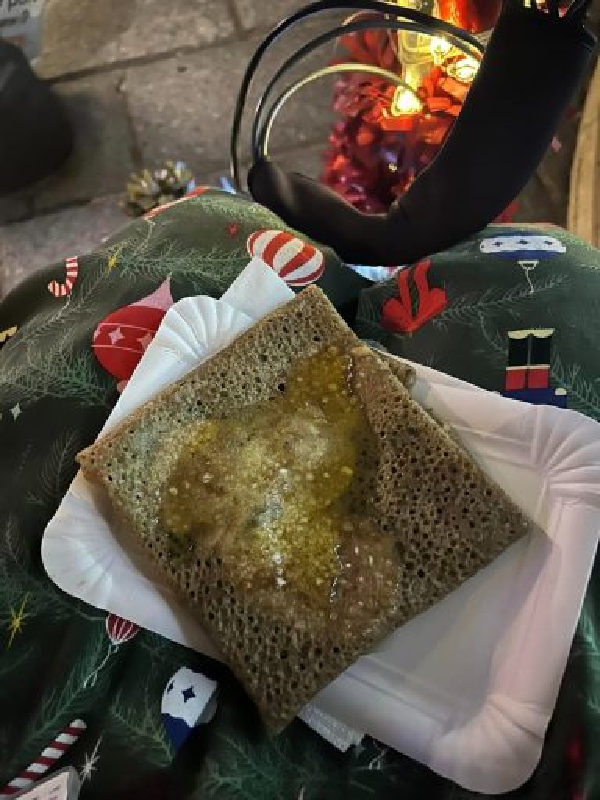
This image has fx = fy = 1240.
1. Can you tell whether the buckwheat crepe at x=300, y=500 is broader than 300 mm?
No.
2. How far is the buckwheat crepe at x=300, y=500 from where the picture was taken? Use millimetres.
569 mm.
